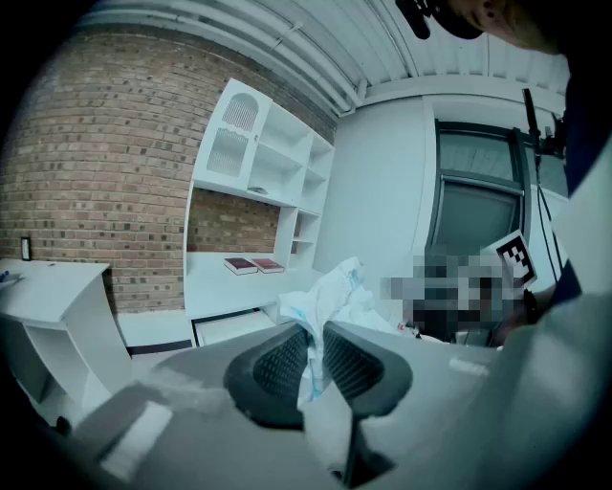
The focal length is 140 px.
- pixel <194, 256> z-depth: 32.1 in
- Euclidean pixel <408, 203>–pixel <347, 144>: 37.6 in
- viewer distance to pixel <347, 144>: 54.1 in
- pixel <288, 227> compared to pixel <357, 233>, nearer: pixel <288, 227>
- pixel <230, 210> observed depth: 38.8 in
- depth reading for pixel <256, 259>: 43.9 in
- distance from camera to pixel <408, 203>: 39.5 in
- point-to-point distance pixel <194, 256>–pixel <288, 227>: 27.8 in
